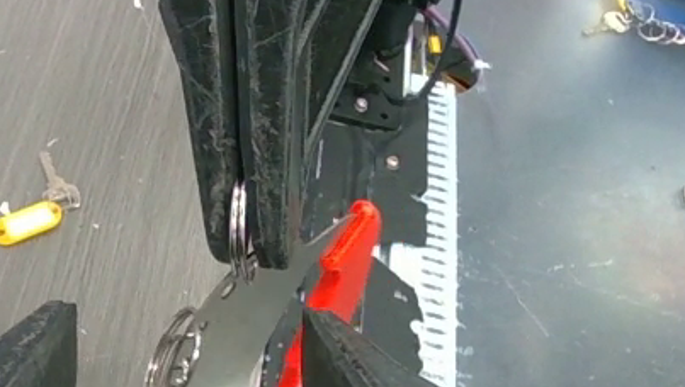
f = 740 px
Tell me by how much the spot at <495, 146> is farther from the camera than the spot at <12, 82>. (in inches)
4.2 in
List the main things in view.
Black gripper fingers, metal rings, keys, yellow tag, red part, white toothed strip, wires
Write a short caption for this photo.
Robot gripper holding a metal ring near tagged keys
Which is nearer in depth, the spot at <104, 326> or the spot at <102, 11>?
The spot at <104, 326>
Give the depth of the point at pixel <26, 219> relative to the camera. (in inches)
18.2 in
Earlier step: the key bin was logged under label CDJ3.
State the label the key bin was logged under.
CDJ3
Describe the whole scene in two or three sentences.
Black gripper fingers hold a metal ring above a work area with a bright red elongated part and a white toothed strip. A key with a yellow tag lies on the grey wood-grained surface to the left. More keys sit on the dark, smooth surface at the upper right.
